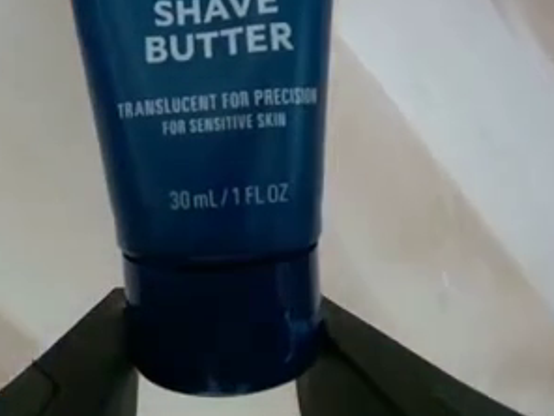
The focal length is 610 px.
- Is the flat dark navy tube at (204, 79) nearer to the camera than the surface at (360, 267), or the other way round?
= flat dark navy tube at (204, 79)
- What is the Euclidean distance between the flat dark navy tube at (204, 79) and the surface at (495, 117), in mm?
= 155
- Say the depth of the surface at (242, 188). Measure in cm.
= 7.8
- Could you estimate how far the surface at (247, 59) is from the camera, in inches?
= 2.9
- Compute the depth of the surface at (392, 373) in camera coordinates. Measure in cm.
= 7.6
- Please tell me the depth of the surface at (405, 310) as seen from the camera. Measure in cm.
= 23.0
